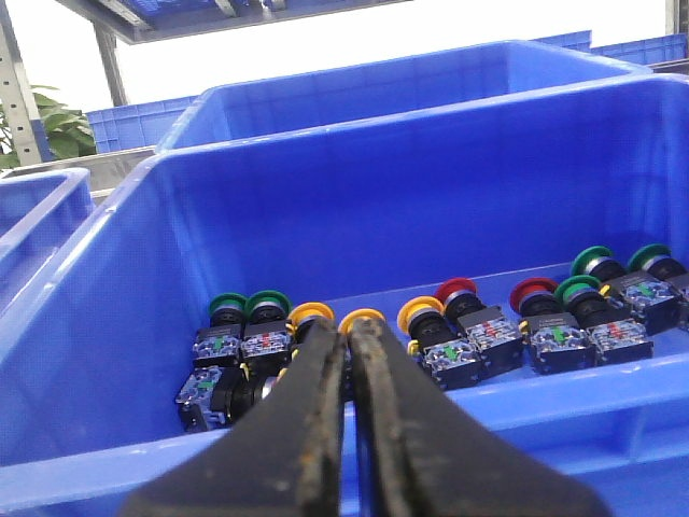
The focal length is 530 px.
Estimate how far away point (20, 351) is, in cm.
20.5
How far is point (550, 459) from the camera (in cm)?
17.5
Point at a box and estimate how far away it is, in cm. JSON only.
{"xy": [259, 108], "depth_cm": 70.2}
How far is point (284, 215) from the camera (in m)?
0.44
